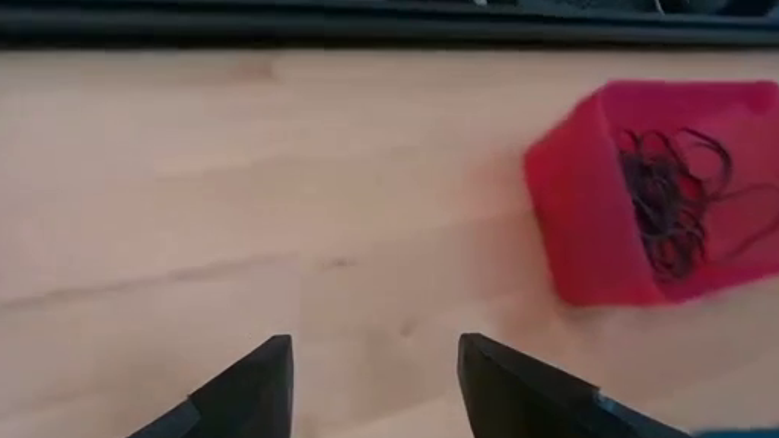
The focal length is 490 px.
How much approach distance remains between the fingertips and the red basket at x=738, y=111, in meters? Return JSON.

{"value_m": 0.271}

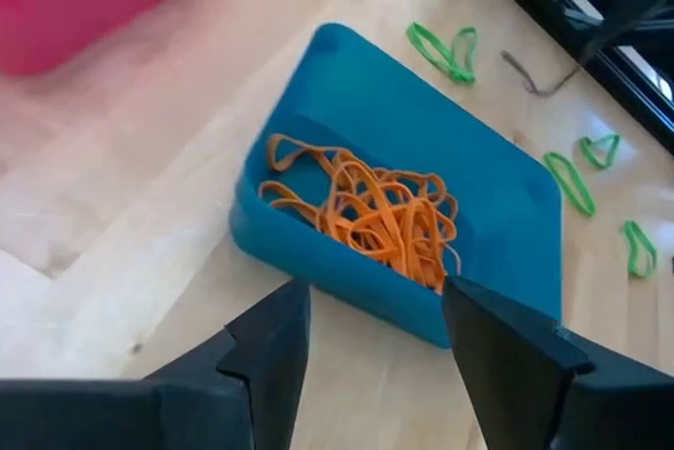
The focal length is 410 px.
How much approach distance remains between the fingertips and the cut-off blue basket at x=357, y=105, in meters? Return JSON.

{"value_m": 0.173}

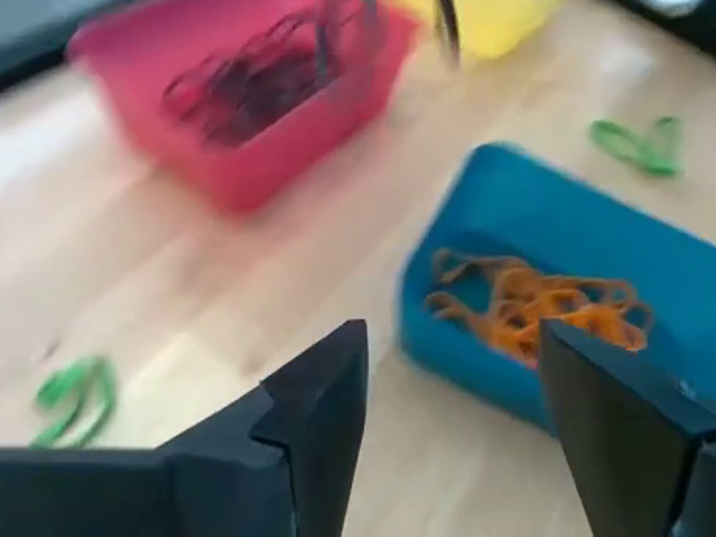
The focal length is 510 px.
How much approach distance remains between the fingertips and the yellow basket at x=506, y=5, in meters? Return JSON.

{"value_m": 0.355}

